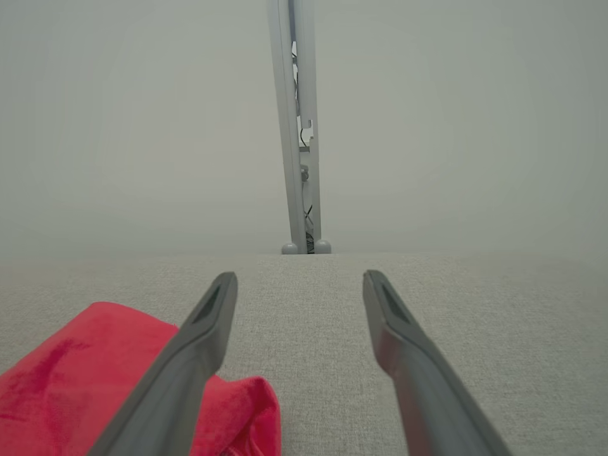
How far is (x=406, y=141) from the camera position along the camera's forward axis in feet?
2.094

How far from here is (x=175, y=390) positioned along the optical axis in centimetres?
6.3

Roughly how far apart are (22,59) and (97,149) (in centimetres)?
20.9

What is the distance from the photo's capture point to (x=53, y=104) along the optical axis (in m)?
0.635

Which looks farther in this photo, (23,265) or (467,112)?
(467,112)

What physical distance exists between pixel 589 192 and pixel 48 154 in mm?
1154

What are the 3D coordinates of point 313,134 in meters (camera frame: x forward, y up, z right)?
(0.648, 0.189, 0.018)

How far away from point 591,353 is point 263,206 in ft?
1.905

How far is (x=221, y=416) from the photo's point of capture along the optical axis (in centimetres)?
15.2

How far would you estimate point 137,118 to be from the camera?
641mm

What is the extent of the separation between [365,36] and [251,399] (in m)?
0.615

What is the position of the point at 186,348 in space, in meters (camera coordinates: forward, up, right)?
(0.073, -0.030, -0.029)

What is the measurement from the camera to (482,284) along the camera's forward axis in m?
0.336

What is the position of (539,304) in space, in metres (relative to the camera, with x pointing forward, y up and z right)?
(0.300, -0.075, 0.230)

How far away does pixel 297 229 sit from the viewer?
0.723 metres

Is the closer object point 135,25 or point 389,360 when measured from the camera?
point 389,360

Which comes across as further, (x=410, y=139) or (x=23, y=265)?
(x=410, y=139)

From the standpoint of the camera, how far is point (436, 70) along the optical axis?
589 millimetres

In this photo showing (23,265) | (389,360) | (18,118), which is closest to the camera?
(389,360)

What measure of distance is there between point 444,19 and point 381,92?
0.491 ft

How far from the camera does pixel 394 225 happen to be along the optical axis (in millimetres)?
707

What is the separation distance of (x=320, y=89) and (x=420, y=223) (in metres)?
0.349

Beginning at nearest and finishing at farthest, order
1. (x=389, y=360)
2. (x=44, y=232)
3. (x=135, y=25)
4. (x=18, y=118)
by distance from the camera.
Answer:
(x=389, y=360), (x=135, y=25), (x=18, y=118), (x=44, y=232)
